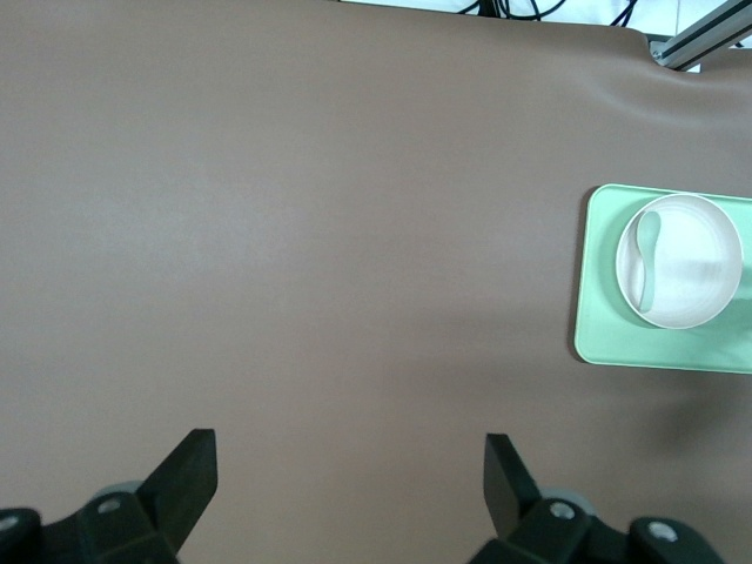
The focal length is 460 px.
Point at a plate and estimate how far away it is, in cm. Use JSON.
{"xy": [693, 263], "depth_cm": 67.0}
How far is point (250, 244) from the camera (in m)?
0.632
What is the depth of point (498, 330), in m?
0.667
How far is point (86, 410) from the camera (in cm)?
62.2
